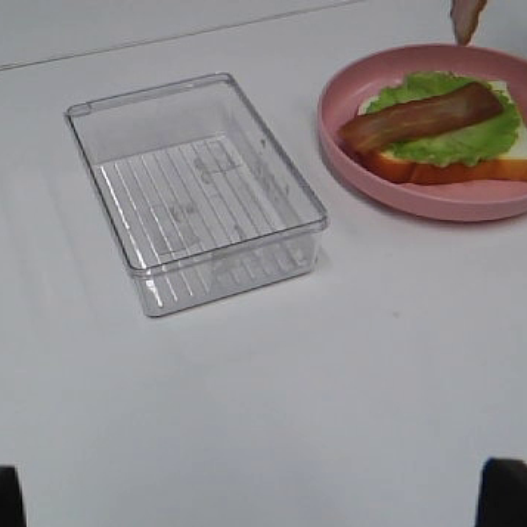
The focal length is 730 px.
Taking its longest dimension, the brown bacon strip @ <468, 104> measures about 12.5 centimetres.
